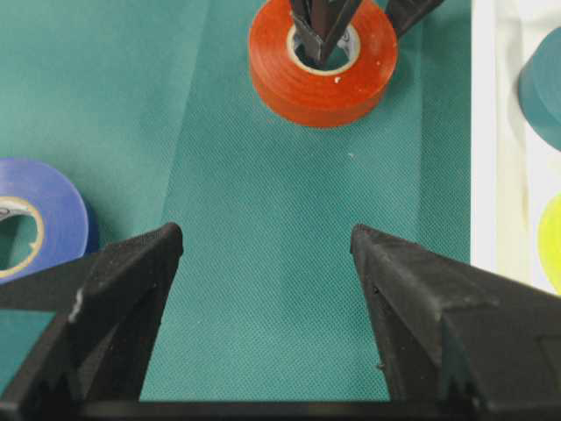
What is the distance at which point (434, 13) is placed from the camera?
0.310 m

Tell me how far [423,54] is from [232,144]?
0.370 feet

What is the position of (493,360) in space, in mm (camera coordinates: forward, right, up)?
(79, 30, -20)

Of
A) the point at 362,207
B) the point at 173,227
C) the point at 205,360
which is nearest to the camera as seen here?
the point at 173,227

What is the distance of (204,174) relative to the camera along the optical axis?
27.4cm

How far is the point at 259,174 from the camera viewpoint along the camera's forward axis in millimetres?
275

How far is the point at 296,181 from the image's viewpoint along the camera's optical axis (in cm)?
27.5

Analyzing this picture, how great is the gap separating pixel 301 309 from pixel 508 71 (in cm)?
16.5

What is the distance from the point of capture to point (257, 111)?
28.6 cm

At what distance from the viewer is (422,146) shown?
0.283 m

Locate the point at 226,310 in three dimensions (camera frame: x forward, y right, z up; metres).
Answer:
(0.254, -0.022, -0.041)

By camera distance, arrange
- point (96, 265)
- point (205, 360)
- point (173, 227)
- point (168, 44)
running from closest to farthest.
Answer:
point (96, 265), point (173, 227), point (205, 360), point (168, 44)

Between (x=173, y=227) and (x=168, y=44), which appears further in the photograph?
(x=168, y=44)

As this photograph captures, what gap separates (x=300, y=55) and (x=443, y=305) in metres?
0.210

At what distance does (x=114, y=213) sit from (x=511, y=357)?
0.218 meters

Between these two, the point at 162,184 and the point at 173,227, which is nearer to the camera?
the point at 173,227

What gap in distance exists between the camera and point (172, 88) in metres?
0.289

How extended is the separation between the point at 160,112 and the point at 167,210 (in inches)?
2.06

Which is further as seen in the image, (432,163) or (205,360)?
(432,163)

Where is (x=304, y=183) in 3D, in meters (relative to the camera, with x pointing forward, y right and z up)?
(0.275, 0.013, 0.017)

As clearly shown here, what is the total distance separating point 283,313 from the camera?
25.4cm

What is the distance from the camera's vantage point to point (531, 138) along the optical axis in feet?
0.930

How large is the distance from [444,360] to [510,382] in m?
0.015
